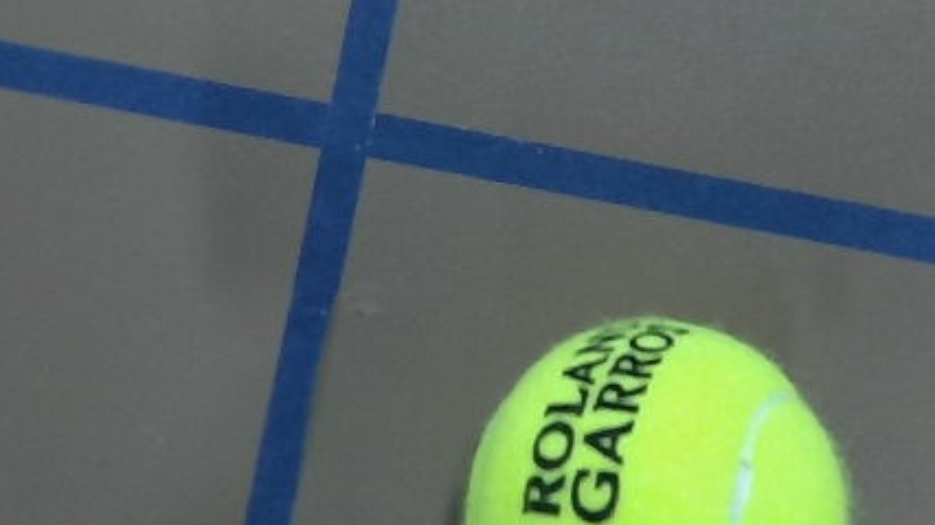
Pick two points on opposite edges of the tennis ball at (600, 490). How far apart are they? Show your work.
True span ≈ 6.7 cm
Edge pixels: (468, 490), (846, 490)
Span in pixels = 846 - 468 = 378 px
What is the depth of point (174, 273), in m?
0.222
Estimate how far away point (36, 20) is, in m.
0.222
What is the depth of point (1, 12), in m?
0.222
